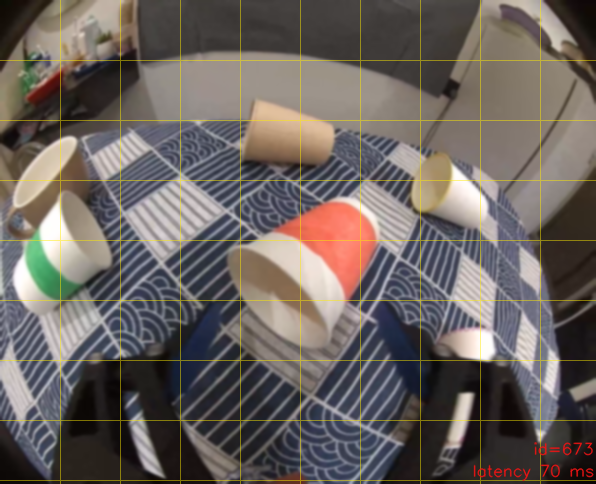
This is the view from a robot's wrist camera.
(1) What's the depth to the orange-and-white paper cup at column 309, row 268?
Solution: I'd say 4.1 inches.
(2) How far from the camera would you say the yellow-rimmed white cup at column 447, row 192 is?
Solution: 7.7 inches from the camera.
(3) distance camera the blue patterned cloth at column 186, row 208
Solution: Roughly 7.6 inches.
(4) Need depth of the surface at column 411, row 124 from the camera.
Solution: 31.9 inches.
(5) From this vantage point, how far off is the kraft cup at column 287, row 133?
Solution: It's 7.8 inches away.
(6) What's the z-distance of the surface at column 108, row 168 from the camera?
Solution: Around 8.0 inches.
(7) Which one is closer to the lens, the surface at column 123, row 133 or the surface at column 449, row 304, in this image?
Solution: The surface at column 449, row 304 is closer to the camera.
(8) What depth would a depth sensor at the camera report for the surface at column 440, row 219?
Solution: About 9.9 inches from the camera.
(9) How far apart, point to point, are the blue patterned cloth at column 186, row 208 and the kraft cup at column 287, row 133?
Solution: Best guess: 4.6 inches.
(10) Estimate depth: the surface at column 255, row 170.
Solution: Approximately 9.1 inches.
